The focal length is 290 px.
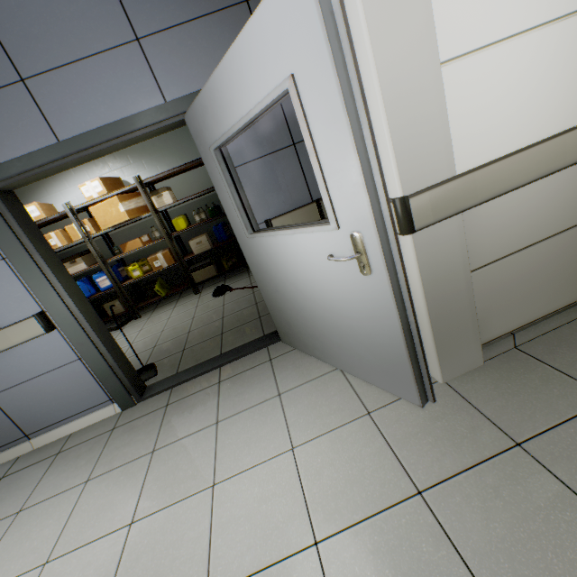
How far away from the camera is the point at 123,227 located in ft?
18.7

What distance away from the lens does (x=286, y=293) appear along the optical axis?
221cm

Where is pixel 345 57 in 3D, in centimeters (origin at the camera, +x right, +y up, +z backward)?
(21, 84, -105)

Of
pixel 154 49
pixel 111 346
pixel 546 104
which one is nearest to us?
pixel 546 104

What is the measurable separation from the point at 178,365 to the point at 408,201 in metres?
2.87

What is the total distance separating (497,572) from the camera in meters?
0.98

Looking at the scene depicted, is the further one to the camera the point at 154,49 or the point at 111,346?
the point at 111,346

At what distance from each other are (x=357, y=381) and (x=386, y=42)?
1842 mm

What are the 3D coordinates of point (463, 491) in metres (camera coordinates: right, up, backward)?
(0.74, -0.86, -1.22)

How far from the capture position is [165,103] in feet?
6.90

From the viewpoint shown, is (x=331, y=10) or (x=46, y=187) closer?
(x=331, y=10)

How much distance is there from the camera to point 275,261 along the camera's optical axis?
2.08 meters

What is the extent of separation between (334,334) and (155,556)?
1.50 m

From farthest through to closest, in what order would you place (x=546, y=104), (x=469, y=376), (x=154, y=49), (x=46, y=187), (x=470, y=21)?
1. (x=46, y=187)
2. (x=154, y=49)
3. (x=469, y=376)
4. (x=546, y=104)
5. (x=470, y=21)

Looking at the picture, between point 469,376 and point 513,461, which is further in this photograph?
point 469,376

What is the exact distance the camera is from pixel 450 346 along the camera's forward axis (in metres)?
1.67

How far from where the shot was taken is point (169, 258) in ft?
17.7

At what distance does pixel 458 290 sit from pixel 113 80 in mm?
2657

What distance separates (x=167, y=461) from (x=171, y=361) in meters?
1.49

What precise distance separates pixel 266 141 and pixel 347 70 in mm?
1387

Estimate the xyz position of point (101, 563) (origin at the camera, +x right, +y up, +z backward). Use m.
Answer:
(-0.97, -1.43, -1.50)

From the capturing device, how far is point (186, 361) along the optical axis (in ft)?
10.5

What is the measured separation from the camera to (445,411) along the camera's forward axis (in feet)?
5.16
